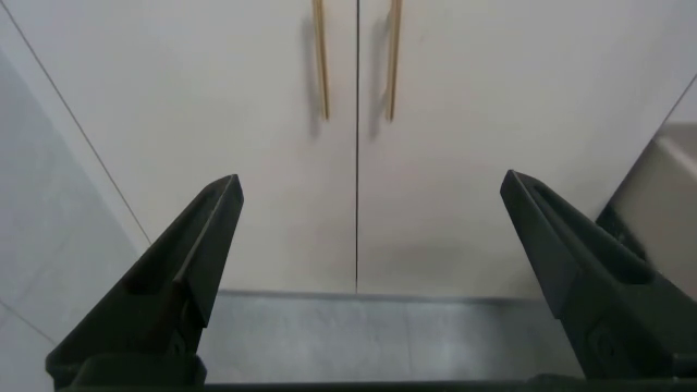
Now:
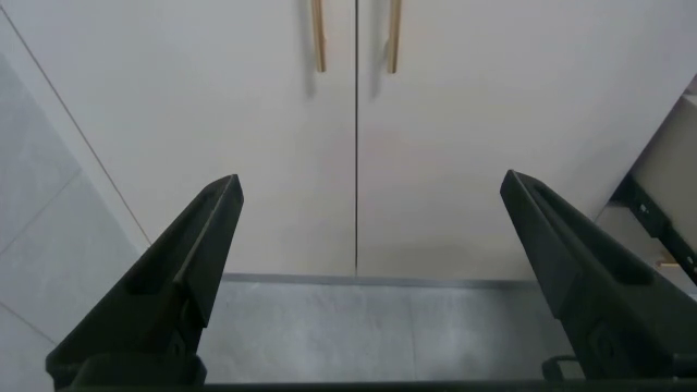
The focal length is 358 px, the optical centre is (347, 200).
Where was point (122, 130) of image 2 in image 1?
[135, 158]
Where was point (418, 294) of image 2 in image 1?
[415, 309]
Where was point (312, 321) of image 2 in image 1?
[312, 336]
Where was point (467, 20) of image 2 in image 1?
[460, 69]
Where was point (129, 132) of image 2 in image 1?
[141, 160]
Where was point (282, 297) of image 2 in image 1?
[284, 312]
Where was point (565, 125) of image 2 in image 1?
[553, 160]
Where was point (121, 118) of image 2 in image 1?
[134, 148]
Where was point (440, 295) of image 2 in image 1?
[436, 310]
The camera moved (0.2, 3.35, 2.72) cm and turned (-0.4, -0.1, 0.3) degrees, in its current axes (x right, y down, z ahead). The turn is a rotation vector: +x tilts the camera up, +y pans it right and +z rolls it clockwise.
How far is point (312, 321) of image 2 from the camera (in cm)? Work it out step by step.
In image 1: (312, 336)
Lens distortion: small
Without the rotation = (312, 336) rotated by (0.4, 0.1, -0.3) degrees = (313, 333)
Disparity in y = 333 - 321 = 12 px
Pixels from centre = 333 - 200 = 133 px
Depth = (focal length · move down - pixels from centre · move ahead) / disparity = (358 · 3.35 - 133 · 2.72) / 12 = (1199.3 - 361.76) / 12 = 837.54 / 12 = 69.8 cm
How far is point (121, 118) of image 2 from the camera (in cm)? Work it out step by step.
In image 1: (134, 148)
Lens distortion: small
Without the rotation = (134, 148) rotated by (0.4, 0.1, -0.3) degrees = (134, 147)
Disparity in y = 147 - 118 = 29 px
Pixels from centre = 147 - 200 = -53 px
Depth = (focal length · move down - pixels from centre · move ahead) / disparity = (358 · 3.35 - (-53) · 2.72) / 29 = (1199.3 - (-144.16)) / 29 = 1343.46 / 29 = 46.3 cm
